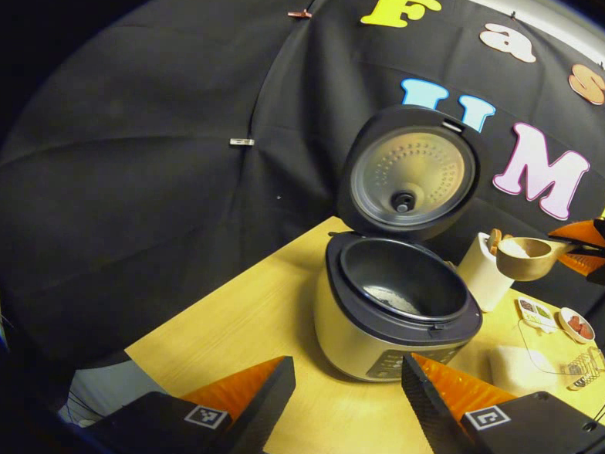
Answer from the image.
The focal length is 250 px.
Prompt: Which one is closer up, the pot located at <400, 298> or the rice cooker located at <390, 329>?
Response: the rice cooker

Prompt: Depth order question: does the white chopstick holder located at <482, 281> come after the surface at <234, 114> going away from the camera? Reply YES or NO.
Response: NO

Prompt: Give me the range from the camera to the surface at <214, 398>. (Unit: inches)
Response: approx. 3.3 in

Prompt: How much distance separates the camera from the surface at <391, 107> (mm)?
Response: approx. 298 mm

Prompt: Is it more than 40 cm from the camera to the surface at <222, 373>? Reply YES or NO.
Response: NO

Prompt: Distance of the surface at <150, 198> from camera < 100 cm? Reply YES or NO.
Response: YES

